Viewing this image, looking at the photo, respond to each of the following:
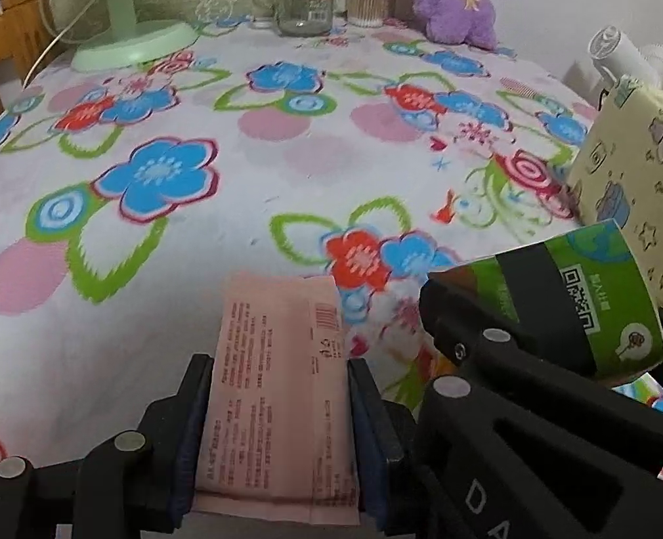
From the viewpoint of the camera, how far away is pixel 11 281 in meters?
0.167

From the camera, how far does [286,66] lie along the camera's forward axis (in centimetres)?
37.6

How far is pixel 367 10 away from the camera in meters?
0.511

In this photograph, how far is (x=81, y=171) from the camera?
0.780 feet

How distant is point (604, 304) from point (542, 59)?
2.808 ft

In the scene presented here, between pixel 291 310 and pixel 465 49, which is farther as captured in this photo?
pixel 465 49

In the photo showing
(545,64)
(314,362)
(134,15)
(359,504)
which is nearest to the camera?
(359,504)

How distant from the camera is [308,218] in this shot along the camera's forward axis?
8.48 inches

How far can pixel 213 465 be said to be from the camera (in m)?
0.084

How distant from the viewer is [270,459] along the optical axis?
0.088m

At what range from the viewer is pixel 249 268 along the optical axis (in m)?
0.188

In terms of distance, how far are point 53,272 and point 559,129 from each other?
0.429 m

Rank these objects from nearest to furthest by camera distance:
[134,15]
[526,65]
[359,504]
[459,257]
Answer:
1. [359,504]
2. [459,257]
3. [134,15]
4. [526,65]

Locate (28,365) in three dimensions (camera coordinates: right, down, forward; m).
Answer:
(-0.132, 0.044, 0.138)

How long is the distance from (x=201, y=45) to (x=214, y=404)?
1.587 ft

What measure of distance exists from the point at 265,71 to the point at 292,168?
0.184 metres

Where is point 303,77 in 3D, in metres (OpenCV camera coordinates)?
(-0.022, -0.183, 0.356)

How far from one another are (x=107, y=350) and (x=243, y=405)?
8.9 cm

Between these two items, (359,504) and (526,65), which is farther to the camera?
(526,65)

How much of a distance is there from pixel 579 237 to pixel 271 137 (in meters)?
0.217

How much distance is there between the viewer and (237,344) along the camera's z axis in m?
0.114

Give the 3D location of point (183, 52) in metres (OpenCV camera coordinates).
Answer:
(-0.172, -0.265, 0.415)

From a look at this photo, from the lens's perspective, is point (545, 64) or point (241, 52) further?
point (545, 64)
